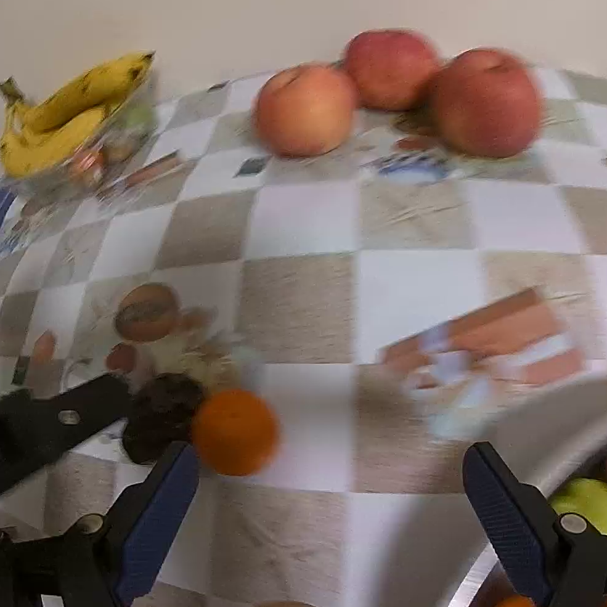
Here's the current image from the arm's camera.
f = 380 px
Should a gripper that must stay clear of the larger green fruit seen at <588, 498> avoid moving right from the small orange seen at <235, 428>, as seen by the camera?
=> Yes
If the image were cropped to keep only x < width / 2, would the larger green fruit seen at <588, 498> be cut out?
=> Yes
